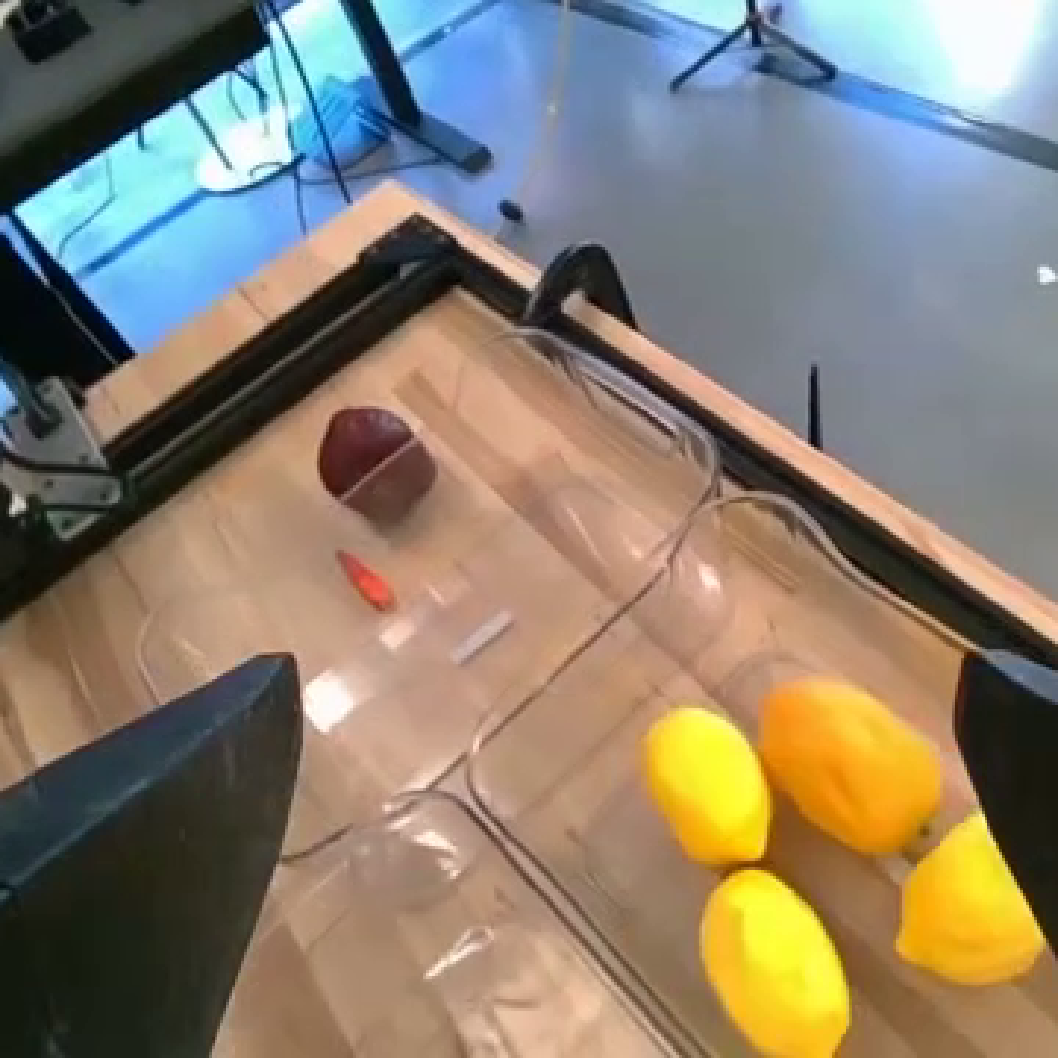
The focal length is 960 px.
Planning a pinch grasp: is the dark red rounded fruit narrower than the 1.4 in finger gap?
(A) Yes (B) No
-> (B)
For the log: distance between the dark red rounded fruit at column 374, row 456 and the yellow lemon at column 968, row 938?
(A) 15.1 in (B) 7.3 in
-> (A)
